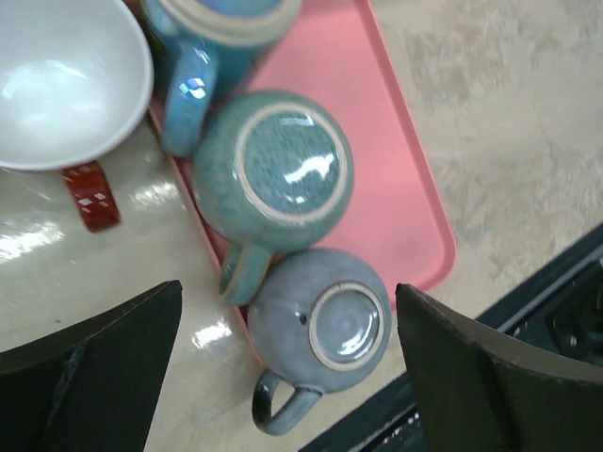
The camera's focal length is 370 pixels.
**Question:** Between saying the handle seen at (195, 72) is on the photo's right and saying it is on the photo's left, which is the mistake, the first or the second?
**Answer:** the first

**Question:** Scanning the photo from top to bottom, do you reach the handle before the teal mug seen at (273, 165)?
**Answer:** yes

**Question:** A stop to keep the handle from being shoved away by the gripper should go on which side of the handle, right or left, in the camera's view?
**Answer:** left

